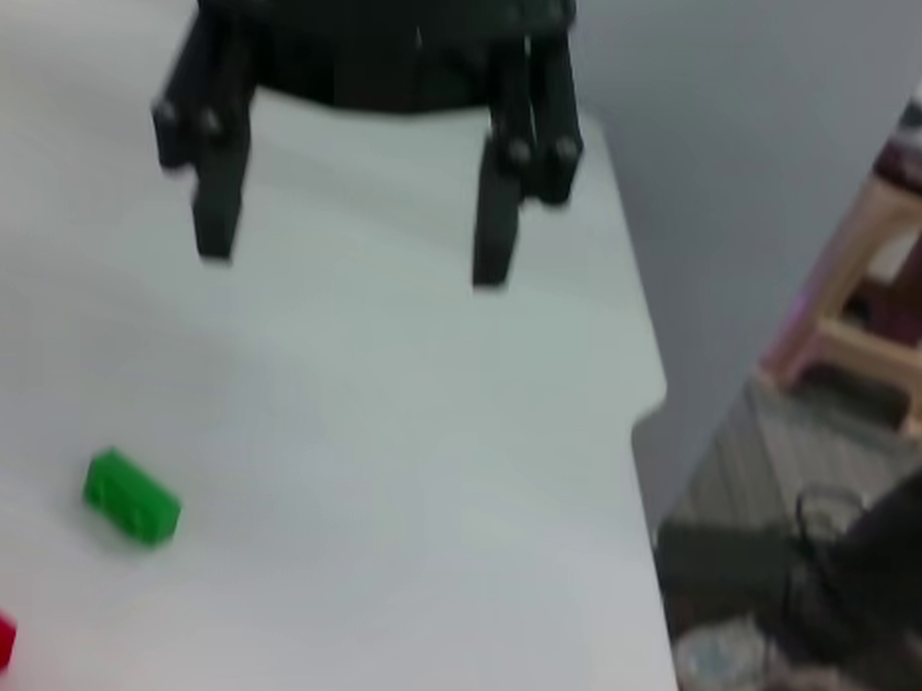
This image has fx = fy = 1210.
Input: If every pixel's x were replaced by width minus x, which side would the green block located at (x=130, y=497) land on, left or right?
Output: right
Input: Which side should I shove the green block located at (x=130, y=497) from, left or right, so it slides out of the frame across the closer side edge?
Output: right
